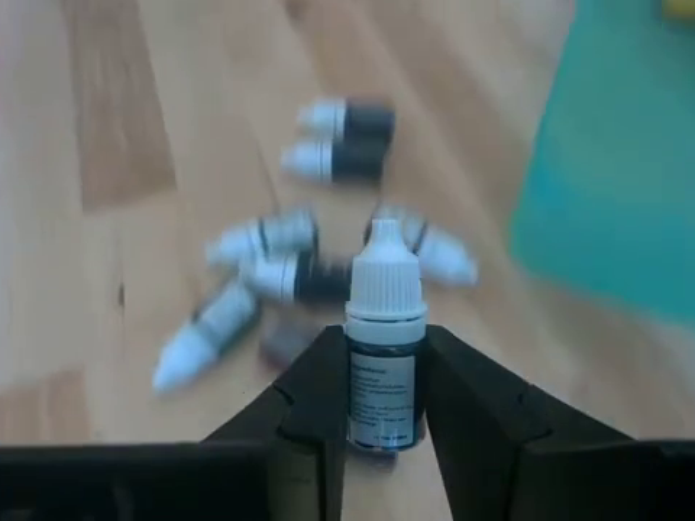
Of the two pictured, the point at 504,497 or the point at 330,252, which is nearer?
the point at 504,497

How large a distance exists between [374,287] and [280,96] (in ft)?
0.633

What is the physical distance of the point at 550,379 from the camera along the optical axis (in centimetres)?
18.0

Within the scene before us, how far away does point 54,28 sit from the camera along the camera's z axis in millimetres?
290

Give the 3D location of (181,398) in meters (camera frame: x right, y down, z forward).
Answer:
(-0.064, 0.053, 0.178)

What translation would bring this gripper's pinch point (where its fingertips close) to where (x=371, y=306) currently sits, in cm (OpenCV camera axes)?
(-0.4, -1.0, -1.4)

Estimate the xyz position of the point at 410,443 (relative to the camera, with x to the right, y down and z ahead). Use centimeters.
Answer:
(1.3, 3.8, 9.7)

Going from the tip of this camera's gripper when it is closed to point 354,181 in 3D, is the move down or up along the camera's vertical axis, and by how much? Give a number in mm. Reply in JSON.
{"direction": "up", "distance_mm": 57}

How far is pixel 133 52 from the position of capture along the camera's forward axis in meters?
0.277

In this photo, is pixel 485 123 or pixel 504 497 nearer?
pixel 504 497

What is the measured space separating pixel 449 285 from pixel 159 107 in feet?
0.598

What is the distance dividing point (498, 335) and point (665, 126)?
0.150m

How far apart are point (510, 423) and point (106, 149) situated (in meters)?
0.244

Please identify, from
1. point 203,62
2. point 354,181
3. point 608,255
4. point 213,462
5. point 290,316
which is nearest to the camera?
point 213,462

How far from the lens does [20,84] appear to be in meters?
0.266

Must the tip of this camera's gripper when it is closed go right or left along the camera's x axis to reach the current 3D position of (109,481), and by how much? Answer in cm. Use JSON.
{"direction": "left", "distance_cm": 2.7}

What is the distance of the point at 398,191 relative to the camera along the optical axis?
0.737 feet

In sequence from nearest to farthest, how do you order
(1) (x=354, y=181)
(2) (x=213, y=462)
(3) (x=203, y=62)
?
(2) (x=213, y=462)
(1) (x=354, y=181)
(3) (x=203, y=62)

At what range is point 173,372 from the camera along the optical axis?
0.171 metres

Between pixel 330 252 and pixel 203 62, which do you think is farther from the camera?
pixel 203 62

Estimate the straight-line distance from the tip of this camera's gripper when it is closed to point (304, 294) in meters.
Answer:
0.081

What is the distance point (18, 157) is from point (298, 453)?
0.263 metres

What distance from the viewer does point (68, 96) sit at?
260 millimetres

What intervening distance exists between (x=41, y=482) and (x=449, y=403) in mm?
64

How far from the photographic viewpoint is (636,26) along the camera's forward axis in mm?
279

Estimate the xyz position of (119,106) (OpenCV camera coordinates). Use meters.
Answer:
(-0.126, -0.085, 0.256)

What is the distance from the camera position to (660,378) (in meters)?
0.180
